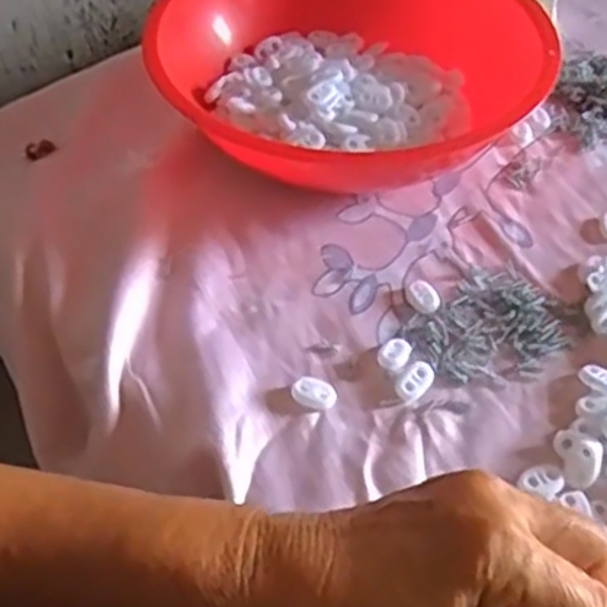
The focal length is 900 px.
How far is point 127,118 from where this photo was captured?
1.946ft

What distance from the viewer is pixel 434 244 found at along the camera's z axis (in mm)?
531

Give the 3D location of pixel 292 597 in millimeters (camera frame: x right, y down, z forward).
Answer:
(-3, 94, 293)

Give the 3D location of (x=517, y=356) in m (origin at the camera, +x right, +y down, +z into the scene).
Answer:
(0.113, 0.028, 0.475)

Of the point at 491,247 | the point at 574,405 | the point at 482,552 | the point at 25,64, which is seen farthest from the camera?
the point at 25,64

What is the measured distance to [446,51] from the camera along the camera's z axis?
0.631 metres

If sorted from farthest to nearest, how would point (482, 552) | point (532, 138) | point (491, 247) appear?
1. point (532, 138)
2. point (491, 247)
3. point (482, 552)

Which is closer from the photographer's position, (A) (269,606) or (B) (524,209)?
(A) (269,606)

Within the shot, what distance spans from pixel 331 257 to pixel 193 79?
158 mm

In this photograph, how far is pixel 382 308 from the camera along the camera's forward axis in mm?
500

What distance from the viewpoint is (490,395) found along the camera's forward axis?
461 mm

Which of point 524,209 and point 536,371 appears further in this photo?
point 524,209

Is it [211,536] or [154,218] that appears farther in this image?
[154,218]

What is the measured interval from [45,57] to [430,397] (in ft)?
1.907

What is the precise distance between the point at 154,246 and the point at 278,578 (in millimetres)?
268

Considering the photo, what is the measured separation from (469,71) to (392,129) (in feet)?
0.441

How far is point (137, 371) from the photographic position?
1.534 ft

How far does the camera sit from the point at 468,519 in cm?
29.3

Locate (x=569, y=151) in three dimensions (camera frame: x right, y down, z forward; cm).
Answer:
(17.7, -10.1, 58.6)

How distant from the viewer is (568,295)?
49.9cm

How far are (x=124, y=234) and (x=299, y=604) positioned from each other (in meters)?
0.289

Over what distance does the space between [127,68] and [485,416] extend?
1.174 feet

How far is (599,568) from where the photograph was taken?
319mm
